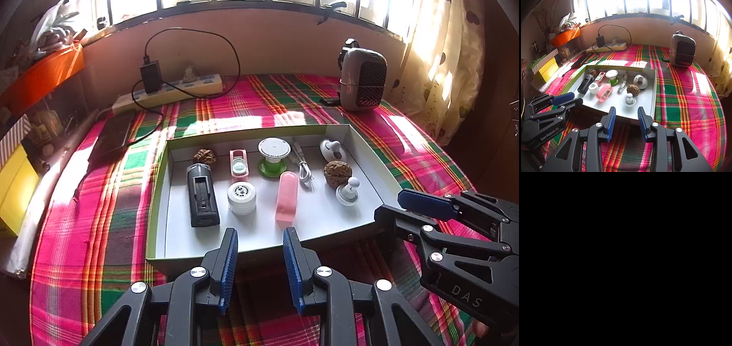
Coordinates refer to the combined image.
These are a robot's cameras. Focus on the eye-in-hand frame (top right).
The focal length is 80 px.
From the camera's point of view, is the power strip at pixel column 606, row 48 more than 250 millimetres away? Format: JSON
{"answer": true}
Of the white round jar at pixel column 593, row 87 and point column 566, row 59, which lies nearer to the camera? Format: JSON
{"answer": "white round jar at pixel column 593, row 87"}
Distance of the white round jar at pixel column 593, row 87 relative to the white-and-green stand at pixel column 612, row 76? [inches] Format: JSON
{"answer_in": 2.3}
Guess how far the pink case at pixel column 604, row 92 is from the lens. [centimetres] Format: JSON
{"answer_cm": 18.7}
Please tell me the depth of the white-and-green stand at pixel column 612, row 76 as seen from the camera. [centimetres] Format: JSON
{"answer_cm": 20.9}
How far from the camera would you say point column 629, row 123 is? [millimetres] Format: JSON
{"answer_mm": 150}
